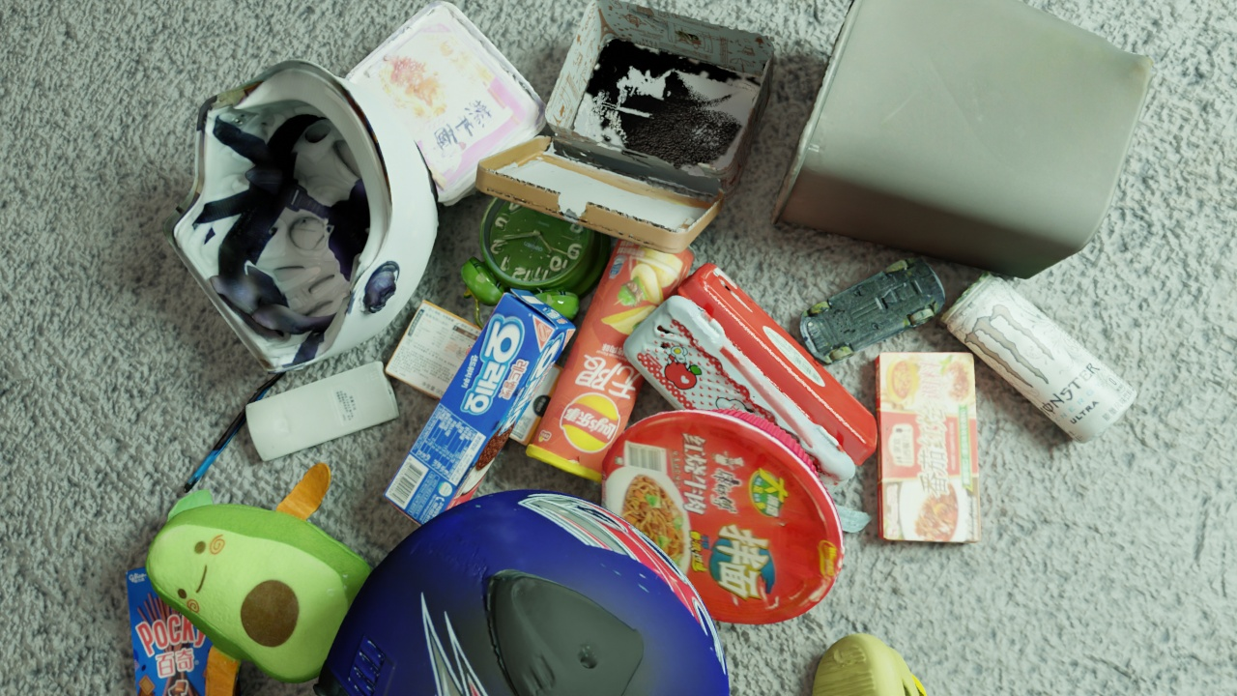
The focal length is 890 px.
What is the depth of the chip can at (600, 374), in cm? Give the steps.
Edges: (657, 251), (561, 470)
Real span across the line of sight ≈ 20.3 cm
Span in pixels = √((657 - 561)² + (470 - 251)²) = 239 px
Depth = focal length × real span / span in pixels = 890 × 20.3 / 239 = 75.6 cm
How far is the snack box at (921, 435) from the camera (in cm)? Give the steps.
Edges: (926, 352), (929, 541)
Real span across the line of sight ≈ 15.4 cm
Span in pixels = √((929 - 926)² + (541 - 352)²) = 189 px
Depth = focal length × real span / span in pixels = 890 × 15.4 / 189 = 72.5 cm
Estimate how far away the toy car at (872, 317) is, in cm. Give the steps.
Edges: (805, 346), (939, 279)
Real span across the line of sight ≈ 12.6 cm
Span in pixels = √((939 - 805)² + (346 - 279)²) = 150 px
Depth = focal length × real span / span in pixels = 890 × 12.6 / 150 = 74.8 cm
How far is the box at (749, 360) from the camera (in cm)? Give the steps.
Edges: (660, 304), (847, 480)
Real span across the line of sight ≈ 20.7 cm
Span in pixels = √((847 - 660)² + (480 - 304)²) = 257 px
Depth = focal length × real span / span in pixels = 890 × 20.7 / 257 = 71.7 cm
